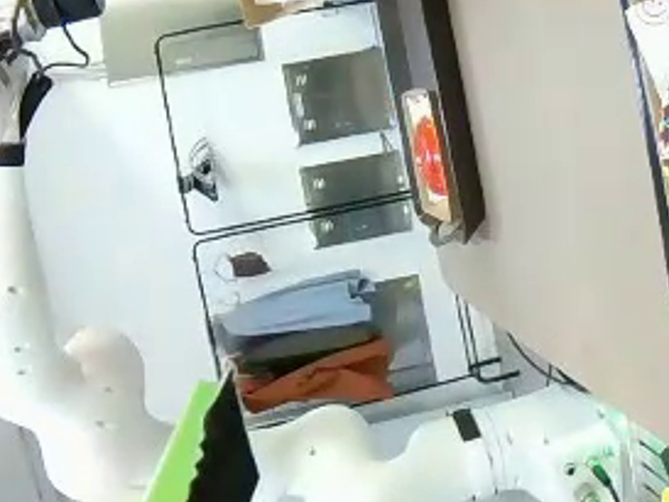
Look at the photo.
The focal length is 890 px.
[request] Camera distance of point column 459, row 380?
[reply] 4.71 meters
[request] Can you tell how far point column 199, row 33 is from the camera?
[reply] 4.52 meters
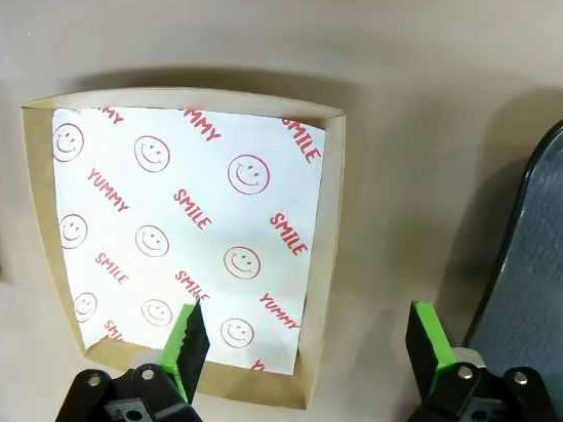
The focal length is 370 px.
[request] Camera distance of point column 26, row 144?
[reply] 0.13 meters
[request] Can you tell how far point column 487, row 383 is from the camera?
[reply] 0.08 meters
